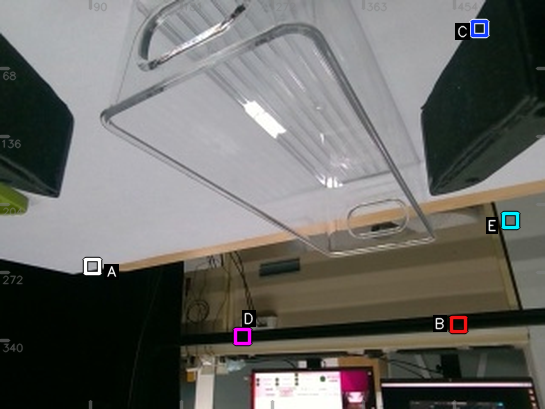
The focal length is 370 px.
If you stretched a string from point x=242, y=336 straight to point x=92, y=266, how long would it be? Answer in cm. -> 75 cm
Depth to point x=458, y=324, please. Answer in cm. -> 99 cm
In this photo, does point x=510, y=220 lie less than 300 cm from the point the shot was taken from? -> Yes
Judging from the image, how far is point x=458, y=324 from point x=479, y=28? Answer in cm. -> 110 cm
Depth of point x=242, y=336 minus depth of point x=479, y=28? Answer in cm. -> 124 cm
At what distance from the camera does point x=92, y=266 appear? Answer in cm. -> 67 cm
